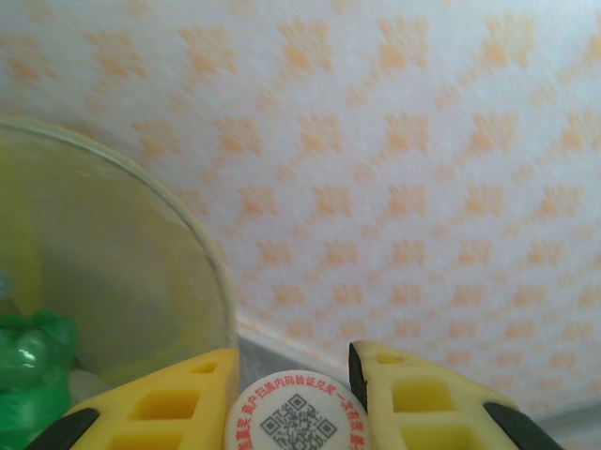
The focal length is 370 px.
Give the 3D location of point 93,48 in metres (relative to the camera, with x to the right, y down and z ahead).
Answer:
(-0.201, -0.176, 0.362)

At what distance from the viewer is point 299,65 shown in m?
0.36

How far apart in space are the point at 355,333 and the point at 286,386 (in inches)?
24.06

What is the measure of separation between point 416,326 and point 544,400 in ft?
1.35

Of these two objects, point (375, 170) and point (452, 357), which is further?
point (452, 357)

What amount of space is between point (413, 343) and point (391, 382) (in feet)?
2.16

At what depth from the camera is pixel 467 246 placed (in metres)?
0.51

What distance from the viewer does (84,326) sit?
37.2 centimetres

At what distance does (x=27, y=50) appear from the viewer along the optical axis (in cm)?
36.6

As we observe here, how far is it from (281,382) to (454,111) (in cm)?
38.2

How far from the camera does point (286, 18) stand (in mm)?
337

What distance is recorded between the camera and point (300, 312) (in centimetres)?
62.7

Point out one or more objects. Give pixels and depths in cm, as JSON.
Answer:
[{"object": "black QR code", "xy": [299, 427], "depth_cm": 7.1}]

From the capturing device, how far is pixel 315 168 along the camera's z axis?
0.44 meters

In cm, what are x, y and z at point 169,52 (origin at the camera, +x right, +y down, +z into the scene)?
(-12.5, -17.1, 36.2)

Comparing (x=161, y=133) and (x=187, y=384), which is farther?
(x=161, y=133)

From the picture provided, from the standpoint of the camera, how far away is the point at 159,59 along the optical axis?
367 millimetres

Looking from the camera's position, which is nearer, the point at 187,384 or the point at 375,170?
the point at 187,384
